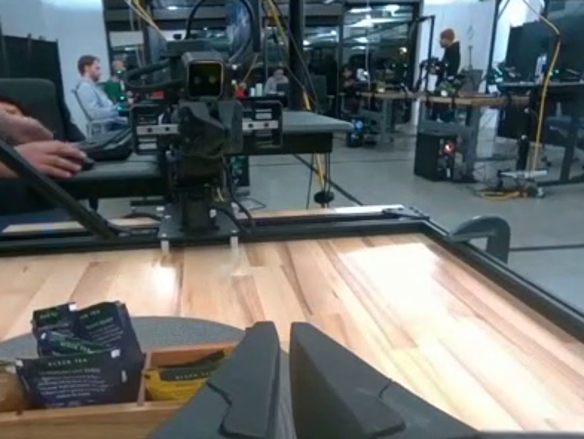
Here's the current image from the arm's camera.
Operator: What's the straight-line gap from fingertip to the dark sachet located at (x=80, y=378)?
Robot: 24.3 cm
